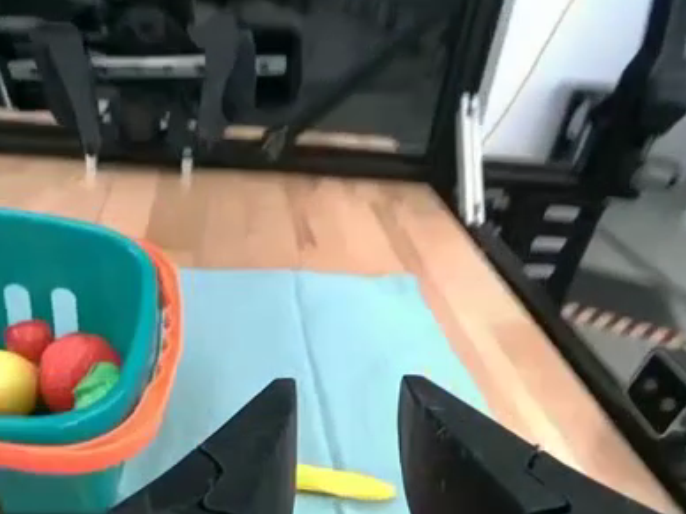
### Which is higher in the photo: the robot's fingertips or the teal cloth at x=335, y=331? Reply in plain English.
In the photo, the teal cloth at x=335, y=331 appears higher than the robot's fingertips.

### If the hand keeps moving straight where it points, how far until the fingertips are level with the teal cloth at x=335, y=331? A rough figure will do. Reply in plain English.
Projected onto the approach axis, the distance from the fingertips to the teal cloth at x=335, y=331 comes to 30 centimeters.

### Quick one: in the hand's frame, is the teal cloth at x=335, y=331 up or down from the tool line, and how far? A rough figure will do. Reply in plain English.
The TCP, moving up or down in the gripper's frame to center on the teal cloth at x=335, y=331, needs to go 11 centimeters down.

